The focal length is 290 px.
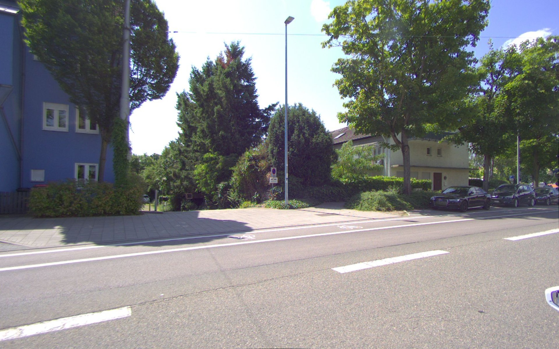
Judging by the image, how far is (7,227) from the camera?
8.51m

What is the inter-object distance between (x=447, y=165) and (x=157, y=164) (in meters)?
45.0

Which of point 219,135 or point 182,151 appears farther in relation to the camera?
point 182,151

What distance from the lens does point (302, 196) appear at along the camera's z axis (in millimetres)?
18927

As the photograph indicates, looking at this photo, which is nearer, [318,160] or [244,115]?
[318,160]

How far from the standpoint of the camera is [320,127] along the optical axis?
19273 mm

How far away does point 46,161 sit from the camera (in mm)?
13512

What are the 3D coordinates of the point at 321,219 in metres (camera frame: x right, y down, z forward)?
(1.64, 1.69, 11.83)

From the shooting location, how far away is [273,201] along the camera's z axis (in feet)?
54.5

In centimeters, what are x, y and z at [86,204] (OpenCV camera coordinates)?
(-748, 104, 1101)

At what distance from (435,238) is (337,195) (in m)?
13.4

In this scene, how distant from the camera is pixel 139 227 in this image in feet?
31.1

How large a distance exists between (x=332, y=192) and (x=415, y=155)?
53.6ft

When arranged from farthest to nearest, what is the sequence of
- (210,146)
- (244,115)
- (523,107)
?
(244,115) > (210,146) > (523,107)

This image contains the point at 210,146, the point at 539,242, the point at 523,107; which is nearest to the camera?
the point at 539,242

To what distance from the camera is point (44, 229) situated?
855 cm

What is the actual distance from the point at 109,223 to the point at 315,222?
7174 mm

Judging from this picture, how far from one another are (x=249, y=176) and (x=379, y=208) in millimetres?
10222

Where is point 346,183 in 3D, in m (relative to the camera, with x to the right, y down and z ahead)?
(4.81, 0.48, 21.16)

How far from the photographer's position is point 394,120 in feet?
65.3

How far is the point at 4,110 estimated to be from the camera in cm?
1163

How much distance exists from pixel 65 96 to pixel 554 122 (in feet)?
124

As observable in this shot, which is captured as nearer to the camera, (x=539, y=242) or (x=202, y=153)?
(x=539, y=242)
